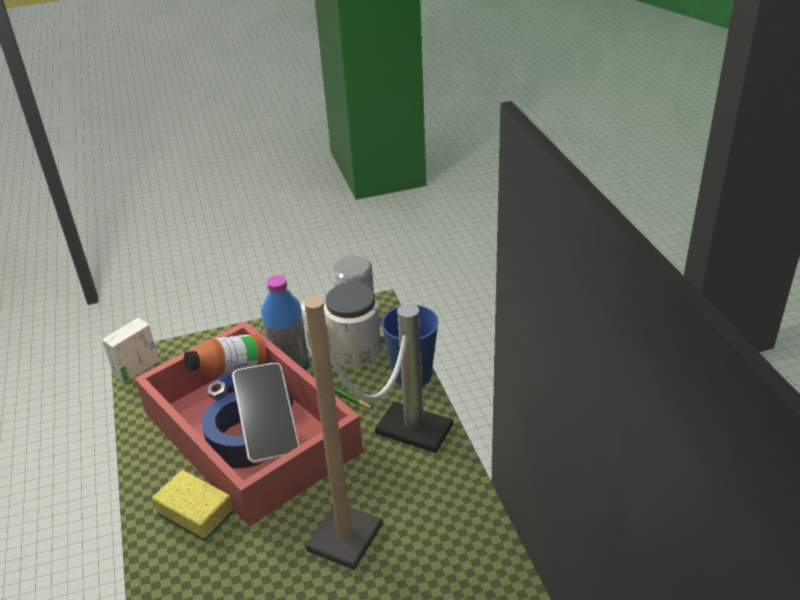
Q1. distance from camera to the marker at (x=350, y=397) in metres?
A1. 1.38

Q2. is point (x=462, y=529) nearer to camera compared to point (x=328, y=402)
(yes/no)
A2. no

Q3. What's the z-distance of the jar at (x=353, y=324) from the camera in metres?
A3. 1.38

Q4. how far away is the bottle at (x=285, y=321) from the camera in this shot
Report lengths in metres.
A4. 1.36

Q5. Which is nearer in depth, the box at (x=130, y=350) or point (x=204, y=517)?
A5. point (x=204, y=517)

Q6. camera to point (x=243, y=338) distance pls
Report lengths in metres.
A6. 1.37

